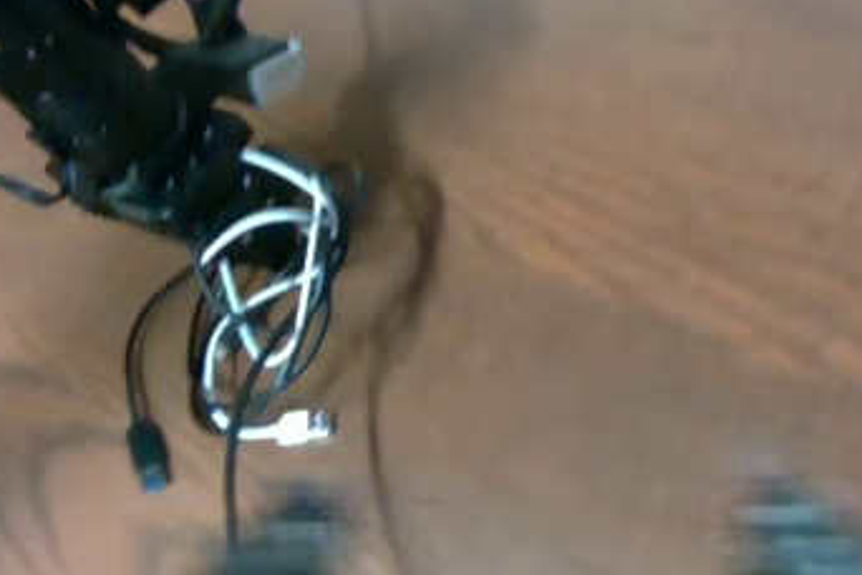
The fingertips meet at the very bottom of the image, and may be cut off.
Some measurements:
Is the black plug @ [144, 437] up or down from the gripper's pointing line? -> Down.
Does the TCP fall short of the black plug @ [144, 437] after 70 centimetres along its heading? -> Nope.
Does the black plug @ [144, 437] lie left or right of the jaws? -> Left.
